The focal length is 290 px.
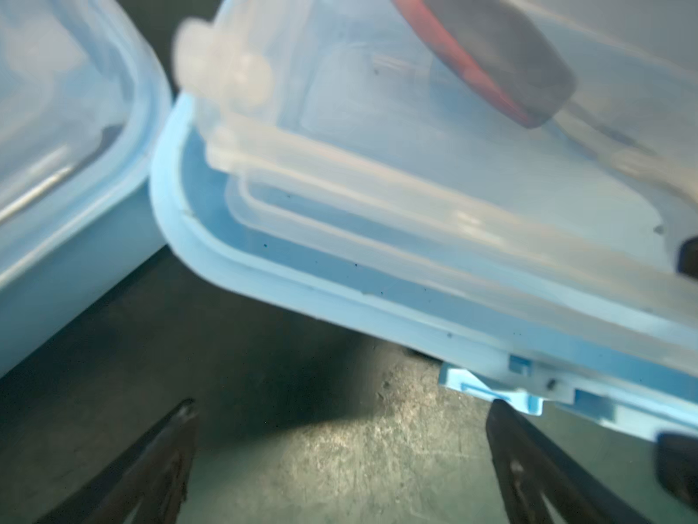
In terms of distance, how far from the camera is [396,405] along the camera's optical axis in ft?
0.47

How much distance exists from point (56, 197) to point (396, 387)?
0.14 m

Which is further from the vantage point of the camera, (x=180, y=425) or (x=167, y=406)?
(x=167, y=406)

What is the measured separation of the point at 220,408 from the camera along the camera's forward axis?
5.15 inches

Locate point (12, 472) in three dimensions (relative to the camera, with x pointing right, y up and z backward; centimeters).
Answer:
(-13.6, -7.9, -11.6)

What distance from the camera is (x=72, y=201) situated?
0.07m

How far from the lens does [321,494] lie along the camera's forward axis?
0.14 metres

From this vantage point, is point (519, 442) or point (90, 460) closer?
point (519, 442)

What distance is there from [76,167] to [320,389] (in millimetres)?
117

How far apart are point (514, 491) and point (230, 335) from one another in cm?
11.6

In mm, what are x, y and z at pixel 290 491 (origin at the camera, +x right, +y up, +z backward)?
(-27, -96, -133)

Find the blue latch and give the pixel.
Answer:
(493, 390)

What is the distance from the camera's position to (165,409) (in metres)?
0.13

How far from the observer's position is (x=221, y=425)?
0.13 metres

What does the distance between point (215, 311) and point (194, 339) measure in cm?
1.4

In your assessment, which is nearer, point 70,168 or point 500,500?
point 70,168

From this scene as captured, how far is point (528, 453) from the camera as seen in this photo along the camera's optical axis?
78mm

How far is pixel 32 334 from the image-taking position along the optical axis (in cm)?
11.0
